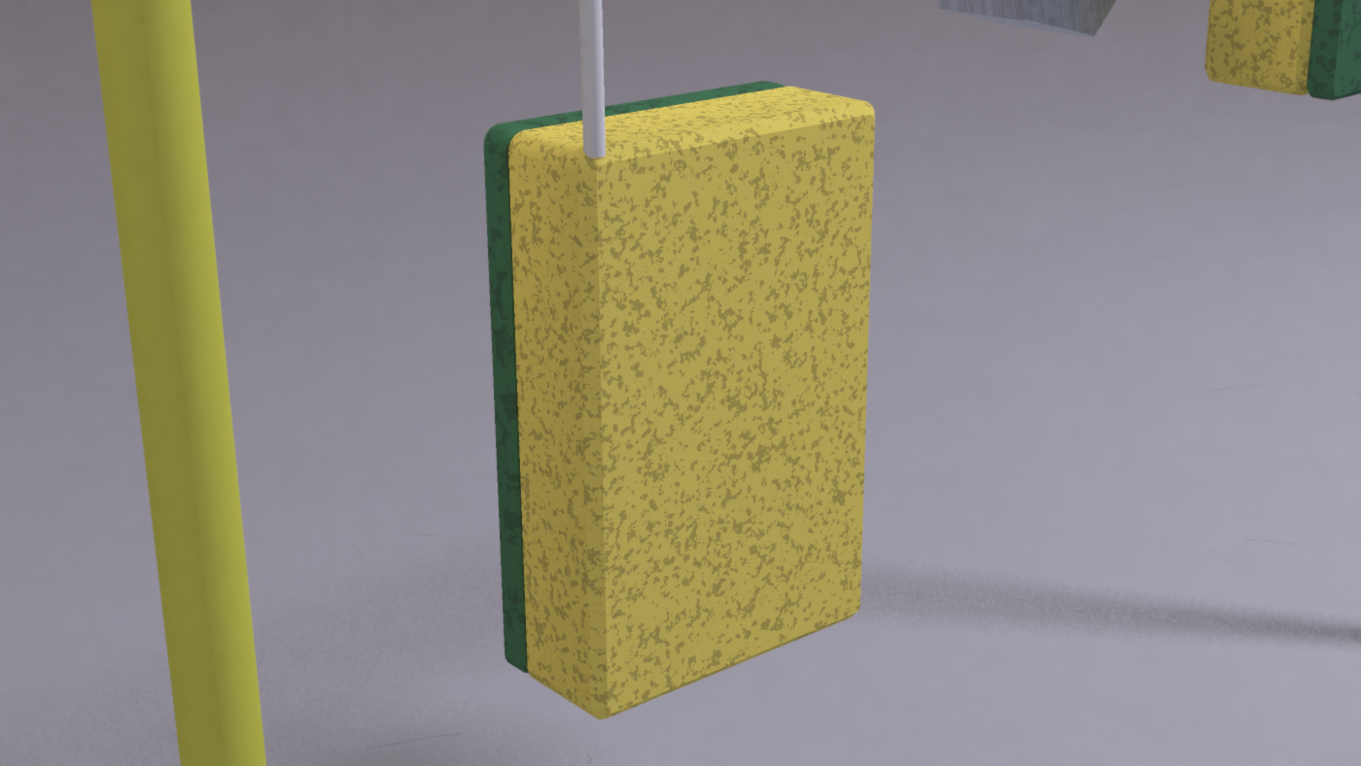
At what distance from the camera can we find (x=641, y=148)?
0.28 meters

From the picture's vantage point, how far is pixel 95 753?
23.56 inches

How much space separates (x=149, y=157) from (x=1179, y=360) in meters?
0.79

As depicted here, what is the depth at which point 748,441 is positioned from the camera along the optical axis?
31.5 cm

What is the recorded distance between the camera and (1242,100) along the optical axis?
5.173ft

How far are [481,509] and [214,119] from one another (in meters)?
0.87

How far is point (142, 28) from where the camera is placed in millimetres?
223

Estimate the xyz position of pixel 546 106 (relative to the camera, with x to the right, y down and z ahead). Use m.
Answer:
(-0.114, -0.236, 1.586)

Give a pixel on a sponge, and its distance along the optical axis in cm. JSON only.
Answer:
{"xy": [679, 383], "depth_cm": 30.1}

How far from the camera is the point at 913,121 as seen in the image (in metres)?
1.51

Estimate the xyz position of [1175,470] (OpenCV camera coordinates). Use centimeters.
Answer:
(21.7, 3.8, 81.2)

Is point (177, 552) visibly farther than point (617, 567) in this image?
No

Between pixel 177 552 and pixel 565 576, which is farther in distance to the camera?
pixel 565 576

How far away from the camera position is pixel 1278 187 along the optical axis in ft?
4.23

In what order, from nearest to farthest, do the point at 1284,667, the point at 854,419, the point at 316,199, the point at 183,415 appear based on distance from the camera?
the point at 183,415, the point at 854,419, the point at 1284,667, the point at 316,199

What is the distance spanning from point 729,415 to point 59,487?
0.57 metres

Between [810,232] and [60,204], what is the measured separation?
107.3 centimetres

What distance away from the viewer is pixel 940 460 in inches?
32.51
